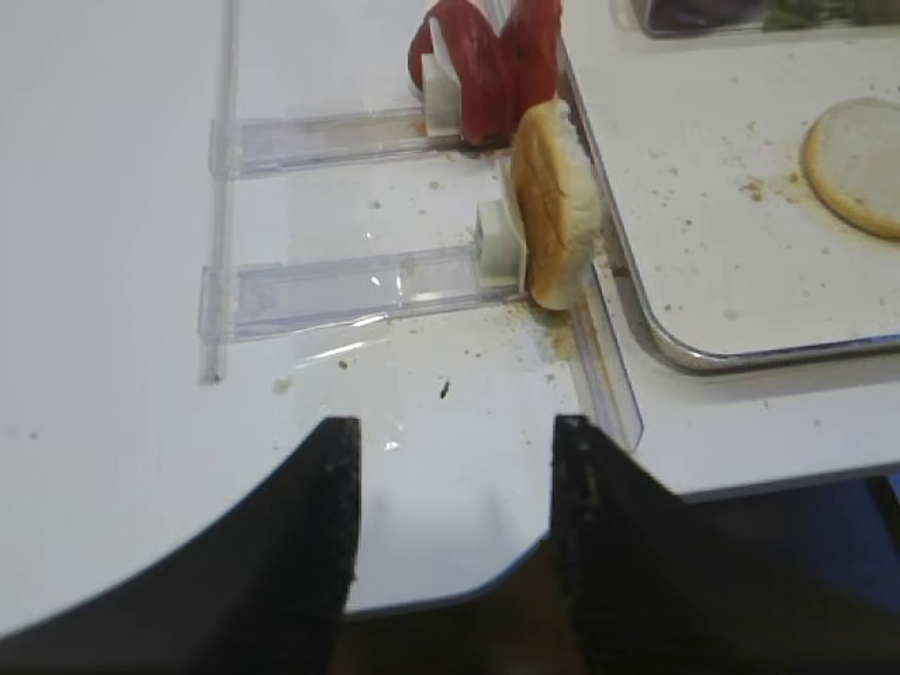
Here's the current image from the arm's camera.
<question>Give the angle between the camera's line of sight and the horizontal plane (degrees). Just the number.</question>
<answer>61</answer>
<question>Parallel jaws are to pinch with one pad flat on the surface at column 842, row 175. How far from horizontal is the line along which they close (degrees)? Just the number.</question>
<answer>87</answer>
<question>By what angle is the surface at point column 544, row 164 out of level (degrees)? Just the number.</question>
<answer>79</answer>
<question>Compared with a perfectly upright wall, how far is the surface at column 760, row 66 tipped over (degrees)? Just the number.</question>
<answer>89</answer>
